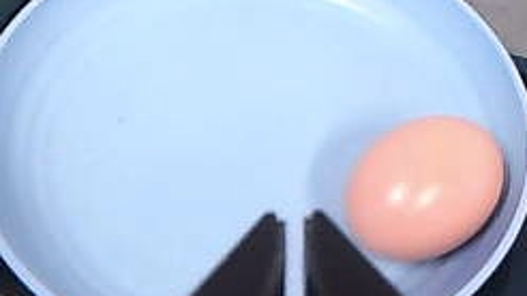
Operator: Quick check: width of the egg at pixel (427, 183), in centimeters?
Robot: 5cm
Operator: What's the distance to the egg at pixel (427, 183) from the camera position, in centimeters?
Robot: 31cm
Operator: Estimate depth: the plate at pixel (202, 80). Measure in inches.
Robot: 15in
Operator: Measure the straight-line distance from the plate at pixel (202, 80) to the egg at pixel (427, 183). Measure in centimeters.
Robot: 11cm
